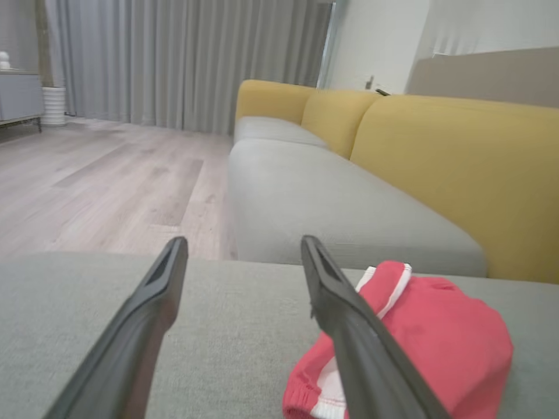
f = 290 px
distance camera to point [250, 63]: 3.3 m
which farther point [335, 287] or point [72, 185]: point [72, 185]
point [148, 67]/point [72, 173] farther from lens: point [148, 67]
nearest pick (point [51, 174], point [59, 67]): point [51, 174]
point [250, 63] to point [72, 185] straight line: 2.6 m
